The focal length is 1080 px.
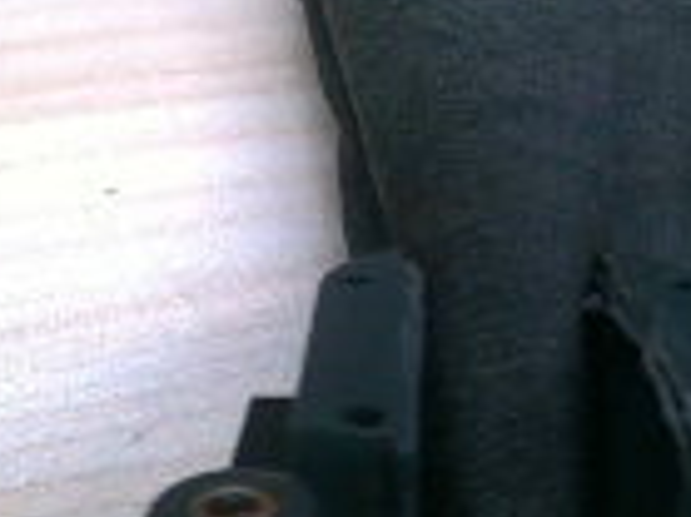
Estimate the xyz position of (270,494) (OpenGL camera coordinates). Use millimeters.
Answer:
(-5, -16, -72)

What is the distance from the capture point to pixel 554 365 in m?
0.10

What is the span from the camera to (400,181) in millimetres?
107

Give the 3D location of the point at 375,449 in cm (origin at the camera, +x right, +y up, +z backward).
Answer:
(0.2, -1.3, -7.4)

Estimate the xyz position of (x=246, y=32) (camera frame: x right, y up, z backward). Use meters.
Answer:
(-0.013, 0.030, -0.146)

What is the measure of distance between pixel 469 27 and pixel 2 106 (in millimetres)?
59

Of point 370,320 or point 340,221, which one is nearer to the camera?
point 370,320

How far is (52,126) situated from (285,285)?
36mm

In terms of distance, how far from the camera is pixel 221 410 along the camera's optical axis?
0.397 feet

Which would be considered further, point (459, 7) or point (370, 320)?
point (459, 7)

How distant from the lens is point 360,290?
0.303 ft

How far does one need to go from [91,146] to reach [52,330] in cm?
2.5

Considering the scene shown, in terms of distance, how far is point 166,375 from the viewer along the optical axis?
12.2 cm

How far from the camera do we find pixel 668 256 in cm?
11.1

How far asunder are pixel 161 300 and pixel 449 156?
1.57 inches

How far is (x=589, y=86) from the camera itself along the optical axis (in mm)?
117

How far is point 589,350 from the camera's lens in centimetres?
9.6

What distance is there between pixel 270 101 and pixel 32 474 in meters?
0.06

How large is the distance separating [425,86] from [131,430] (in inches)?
1.92

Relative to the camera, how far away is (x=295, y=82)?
5.61 inches
